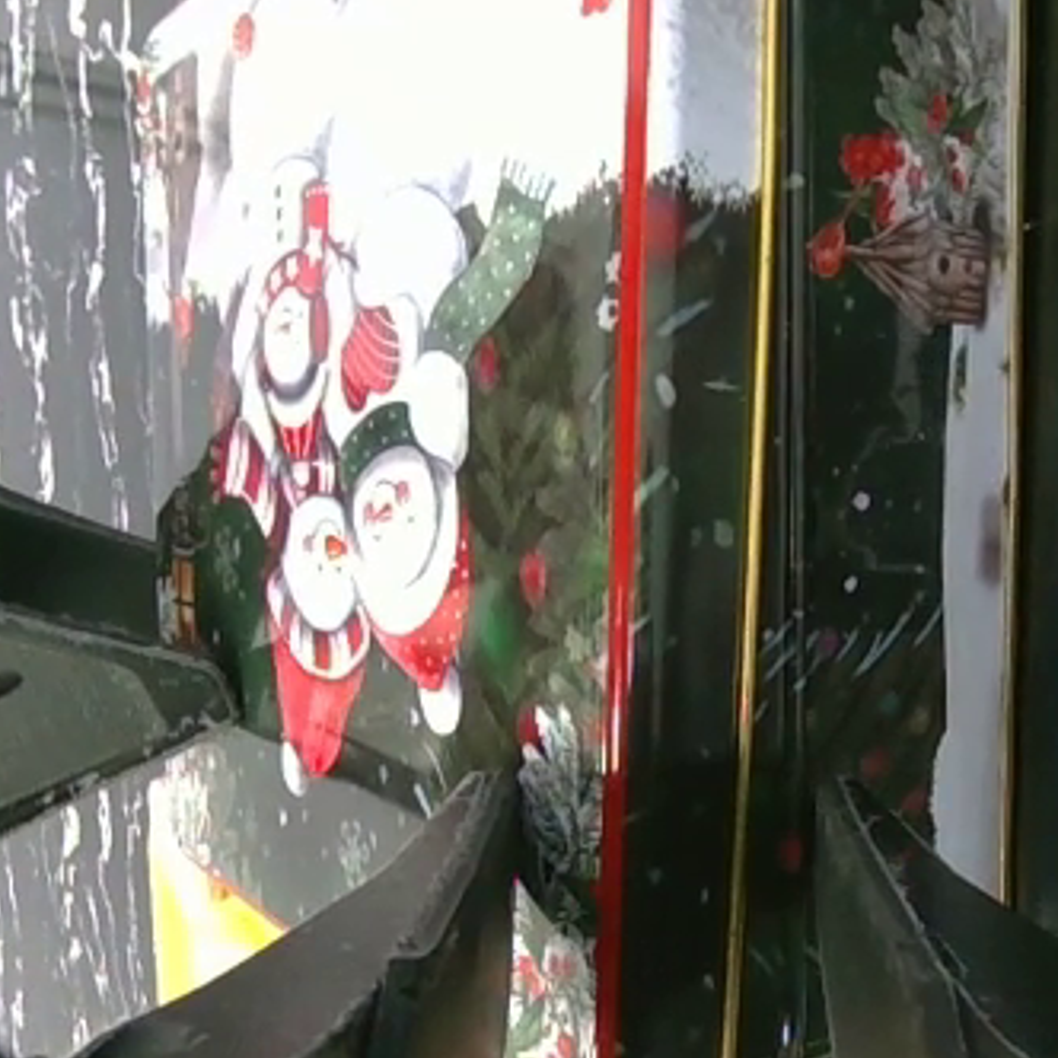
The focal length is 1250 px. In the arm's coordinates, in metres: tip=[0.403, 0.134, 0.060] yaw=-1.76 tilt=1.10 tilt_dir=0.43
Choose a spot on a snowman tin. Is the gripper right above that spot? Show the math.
Snowman tin: at (457, 122)
Spot straight below the gripper: (670, 807)
Gap right in the picture ≈ -0.026 m
Gap up in the picture ≈ 0.085 m
Picture right, in the arm's axes = (cos(yaw), sin(yaw)) = (cos(-1.76), sin(-1.76)) = (-0.188, -0.982)
Picture up, in the arm's axes = (-sin(yaw), cos(yaw)) = (0.982, -0.188)
Move = gap right × picture right + gap up × picture up = -0.026 × (-0.188, -0.982) + 0.085 × (0.982, -0.188) = (0.088, 0.010) m
New position = tip + move = (0.403, 0.134) + (0.088, 0.010) = (0.491, 0.144) m
Length of the move = √(0.088² + 0.010²) = 0.089 m
Lined up (within 0.02 m)? 0.089 ≥ 0.02, so no
